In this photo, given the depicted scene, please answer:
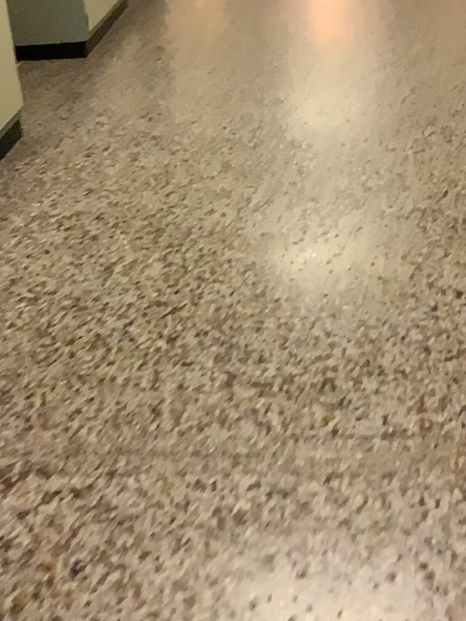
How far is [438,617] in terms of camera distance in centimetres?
186

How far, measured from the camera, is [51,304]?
9.75ft

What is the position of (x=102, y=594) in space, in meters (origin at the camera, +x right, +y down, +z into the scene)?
(-0.25, 0.54, 1.96)

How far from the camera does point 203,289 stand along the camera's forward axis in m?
3.00

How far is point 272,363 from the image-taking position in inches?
104

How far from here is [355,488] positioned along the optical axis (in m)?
2.18

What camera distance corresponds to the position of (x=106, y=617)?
1.90 metres

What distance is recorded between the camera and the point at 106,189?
3749 millimetres

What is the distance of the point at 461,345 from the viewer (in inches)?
104

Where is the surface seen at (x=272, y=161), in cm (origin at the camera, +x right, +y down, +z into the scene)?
(16, -60, 390)

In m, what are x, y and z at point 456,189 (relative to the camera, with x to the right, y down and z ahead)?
(0.82, -0.44, 3.54)

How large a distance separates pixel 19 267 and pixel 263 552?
5.02ft

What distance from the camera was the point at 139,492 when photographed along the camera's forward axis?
2.21m
